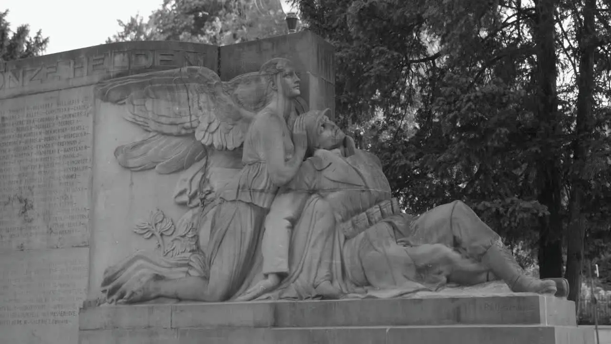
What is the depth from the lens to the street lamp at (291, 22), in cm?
1242.2
